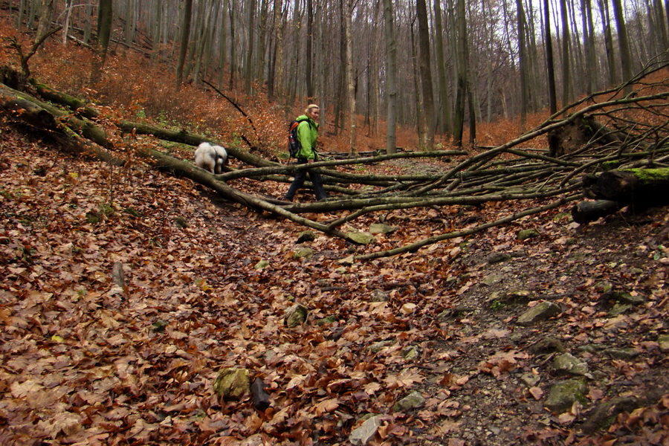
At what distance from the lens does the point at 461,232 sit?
5410 mm

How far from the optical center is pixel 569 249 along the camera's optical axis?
406cm

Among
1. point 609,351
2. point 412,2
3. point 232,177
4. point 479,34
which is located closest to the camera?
point 609,351

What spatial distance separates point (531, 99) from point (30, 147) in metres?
30.9

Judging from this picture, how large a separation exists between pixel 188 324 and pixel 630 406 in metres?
3.90

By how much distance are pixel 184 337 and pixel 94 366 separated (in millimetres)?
860

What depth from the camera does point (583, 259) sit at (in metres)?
3.77

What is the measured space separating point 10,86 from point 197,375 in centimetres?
889

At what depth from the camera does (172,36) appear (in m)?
43.8

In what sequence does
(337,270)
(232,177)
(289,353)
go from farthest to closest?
(232,177)
(337,270)
(289,353)

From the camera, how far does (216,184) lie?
842 centimetres

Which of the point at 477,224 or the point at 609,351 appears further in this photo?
the point at 477,224

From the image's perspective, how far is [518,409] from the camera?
2391 millimetres

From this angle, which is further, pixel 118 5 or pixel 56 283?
pixel 118 5

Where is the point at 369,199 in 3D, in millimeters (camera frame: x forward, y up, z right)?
(6980, 421, 622)

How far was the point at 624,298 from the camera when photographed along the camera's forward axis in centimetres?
299

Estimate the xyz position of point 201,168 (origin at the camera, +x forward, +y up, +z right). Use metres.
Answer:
(8.77, 1.24, -3.00)

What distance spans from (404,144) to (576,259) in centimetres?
2423

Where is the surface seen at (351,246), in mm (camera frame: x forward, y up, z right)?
(6383, -385, 287)

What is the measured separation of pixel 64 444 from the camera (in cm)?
256

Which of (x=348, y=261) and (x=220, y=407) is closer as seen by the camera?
(x=220, y=407)

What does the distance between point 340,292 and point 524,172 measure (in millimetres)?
4165

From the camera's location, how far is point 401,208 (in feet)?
21.4
